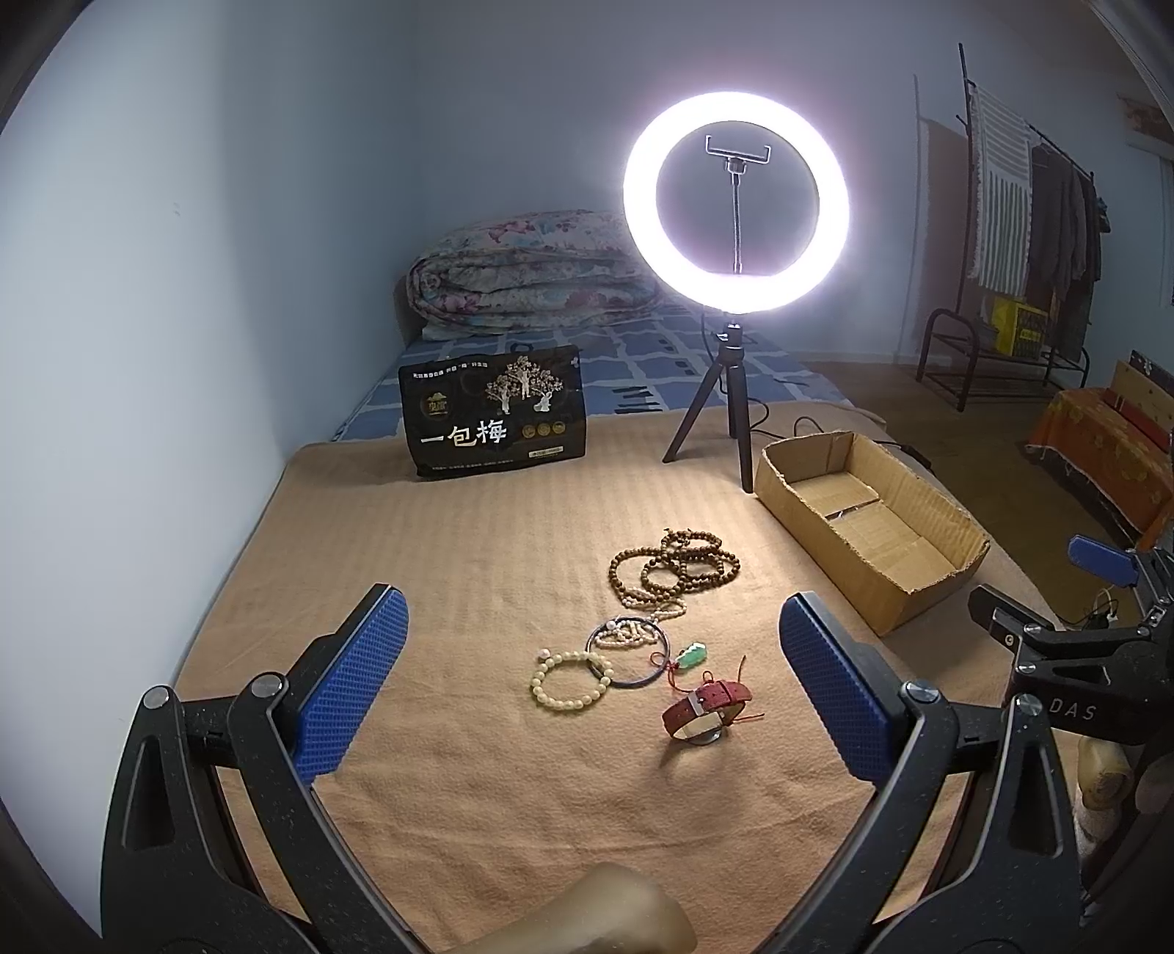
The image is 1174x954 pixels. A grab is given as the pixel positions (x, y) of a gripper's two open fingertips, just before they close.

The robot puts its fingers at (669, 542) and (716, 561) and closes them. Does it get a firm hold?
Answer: No

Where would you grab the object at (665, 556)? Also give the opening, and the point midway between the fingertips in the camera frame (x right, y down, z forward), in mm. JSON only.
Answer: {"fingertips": [[688, 574], [700, 536]], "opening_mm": 58, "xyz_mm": [107, 92, 442]}

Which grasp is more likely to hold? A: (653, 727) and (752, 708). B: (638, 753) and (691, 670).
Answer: A

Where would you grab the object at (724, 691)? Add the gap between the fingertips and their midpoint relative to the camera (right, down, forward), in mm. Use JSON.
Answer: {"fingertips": [[688, 681], [724, 749]], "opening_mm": 63, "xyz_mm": [83, 178, 278]}

